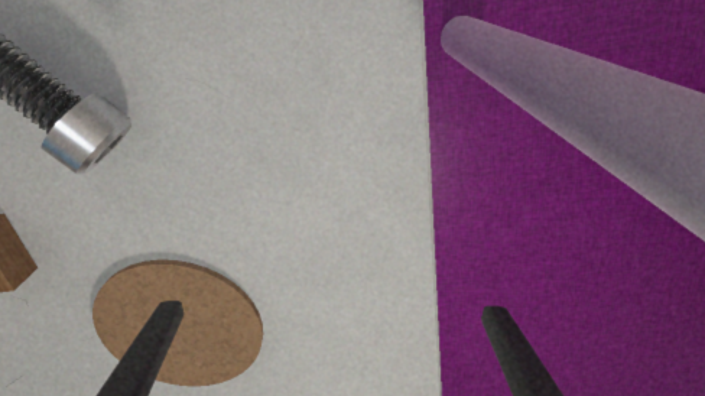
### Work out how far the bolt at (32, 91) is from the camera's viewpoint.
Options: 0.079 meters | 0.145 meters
0.145 meters

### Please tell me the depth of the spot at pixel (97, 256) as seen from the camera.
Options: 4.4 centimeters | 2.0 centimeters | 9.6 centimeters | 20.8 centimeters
20.8 centimeters

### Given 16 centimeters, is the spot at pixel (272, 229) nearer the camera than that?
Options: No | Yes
No

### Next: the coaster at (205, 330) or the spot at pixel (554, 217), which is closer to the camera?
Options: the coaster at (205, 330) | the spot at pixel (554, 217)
the coaster at (205, 330)

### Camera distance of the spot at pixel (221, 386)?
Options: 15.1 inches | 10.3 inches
10.3 inches

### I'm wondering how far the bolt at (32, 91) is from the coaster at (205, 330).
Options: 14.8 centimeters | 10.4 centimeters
14.8 centimeters

